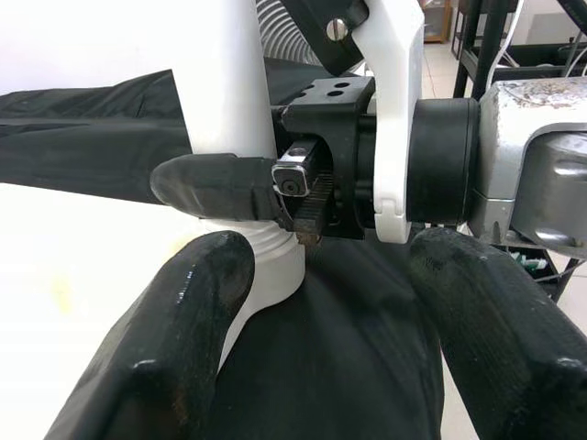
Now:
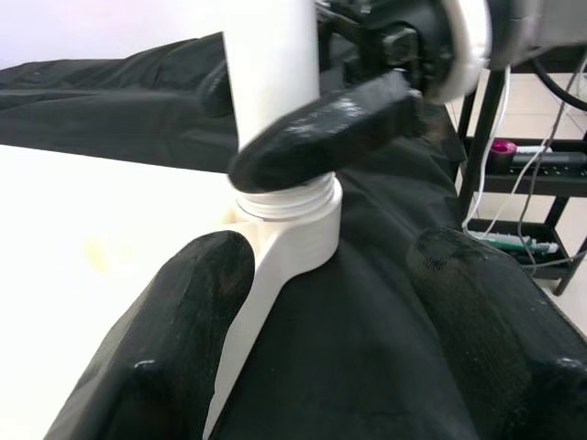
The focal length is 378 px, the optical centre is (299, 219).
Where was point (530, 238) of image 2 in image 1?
[520, 255]
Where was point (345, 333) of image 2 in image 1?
[304, 369]
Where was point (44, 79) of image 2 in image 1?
[31, 108]
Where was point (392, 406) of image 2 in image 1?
out of view
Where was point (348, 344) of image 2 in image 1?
[307, 381]
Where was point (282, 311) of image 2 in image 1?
[244, 347]
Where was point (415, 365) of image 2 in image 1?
[369, 402]
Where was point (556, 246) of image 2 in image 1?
[545, 262]
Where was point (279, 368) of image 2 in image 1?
[237, 406]
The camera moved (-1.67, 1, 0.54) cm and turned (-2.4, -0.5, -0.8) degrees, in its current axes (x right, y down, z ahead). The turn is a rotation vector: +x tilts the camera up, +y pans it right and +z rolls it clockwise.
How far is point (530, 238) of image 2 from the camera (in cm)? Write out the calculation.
Same point in image 1: (520, 255)
Lens distortion: small
Without the rotation = (520, 255) rotated by (2.4, 0.5, 0.8) degrees = (523, 242)
Shift in x = 523 - 530 = -7 px, too small to triangulate
Depth by eye: about 99.4 cm
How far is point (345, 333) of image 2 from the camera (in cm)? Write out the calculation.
Same point in image 1: (304, 369)
Lens distortion: small
Without the rotation = (304, 369) rotated by (2.4, 0.5, 0.8) degrees = (305, 351)
Shift in x = 305 - 345 = -40 px
Pixels from centre = 305 - 299 = 6 px
Depth = (focal length * move right - pixels from centre * move ahead) / shift = (378 * (-1.67) - 6 * 0.54) / (-40) = (-631.26 - 3.24) / (-40) = -634.5 / (-40) = 15.9 cm
